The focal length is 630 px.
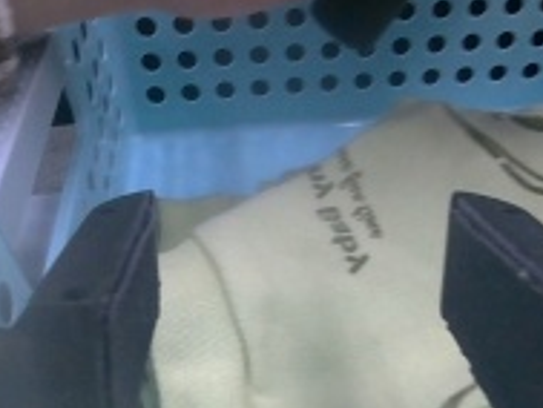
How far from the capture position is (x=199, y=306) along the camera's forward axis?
15.8 cm

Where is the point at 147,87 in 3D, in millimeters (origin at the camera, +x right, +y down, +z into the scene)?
(-53, -50, 266)

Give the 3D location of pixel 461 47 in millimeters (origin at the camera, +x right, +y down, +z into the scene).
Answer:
(81, -67, 270)

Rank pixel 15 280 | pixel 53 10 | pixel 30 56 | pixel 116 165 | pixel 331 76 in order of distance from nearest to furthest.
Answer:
pixel 15 280, pixel 53 10, pixel 30 56, pixel 116 165, pixel 331 76

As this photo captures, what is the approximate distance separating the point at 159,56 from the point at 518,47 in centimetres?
15.3

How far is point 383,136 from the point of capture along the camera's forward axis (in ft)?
0.609

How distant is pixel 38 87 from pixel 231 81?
113mm

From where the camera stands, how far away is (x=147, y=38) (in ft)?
0.830

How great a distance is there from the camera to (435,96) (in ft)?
0.932

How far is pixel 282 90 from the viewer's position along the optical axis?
272 mm

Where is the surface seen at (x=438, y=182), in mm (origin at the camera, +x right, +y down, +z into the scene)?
(47, -6, 178)

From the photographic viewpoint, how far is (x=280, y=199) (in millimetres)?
175

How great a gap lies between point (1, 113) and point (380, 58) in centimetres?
16.7

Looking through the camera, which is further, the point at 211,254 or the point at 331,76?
the point at 331,76

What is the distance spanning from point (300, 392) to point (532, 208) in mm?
82

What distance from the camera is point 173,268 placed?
165 mm

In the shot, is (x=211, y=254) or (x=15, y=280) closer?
(x=15, y=280)

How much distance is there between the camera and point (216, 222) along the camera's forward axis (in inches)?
6.76

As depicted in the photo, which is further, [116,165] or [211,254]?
[116,165]

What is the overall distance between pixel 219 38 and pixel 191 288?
130 millimetres

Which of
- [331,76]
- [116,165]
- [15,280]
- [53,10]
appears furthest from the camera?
[331,76]

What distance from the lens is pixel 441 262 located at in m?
0.167
